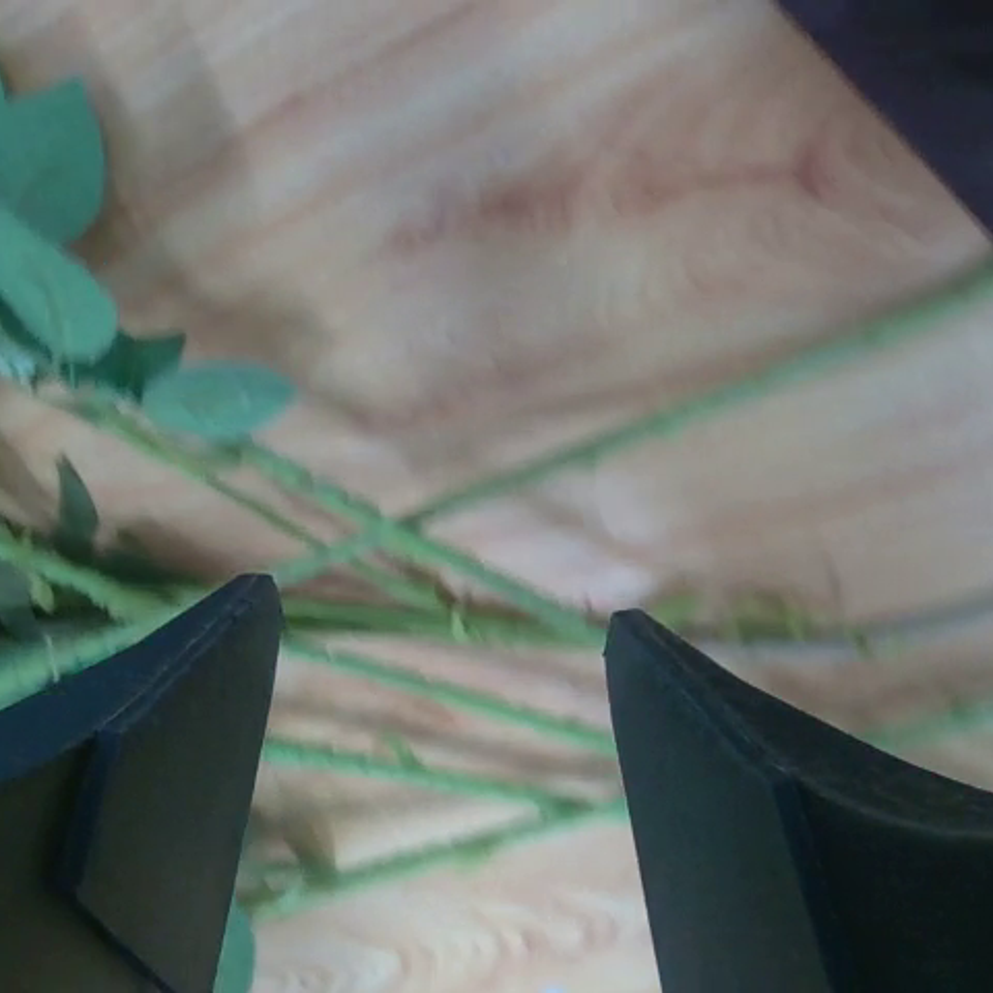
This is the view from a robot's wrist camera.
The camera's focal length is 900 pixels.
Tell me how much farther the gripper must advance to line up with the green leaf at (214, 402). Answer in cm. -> 7.4
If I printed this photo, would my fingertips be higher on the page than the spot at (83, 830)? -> yes
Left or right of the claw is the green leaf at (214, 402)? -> left
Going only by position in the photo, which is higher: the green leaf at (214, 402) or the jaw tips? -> the green leaf at (214, 402)
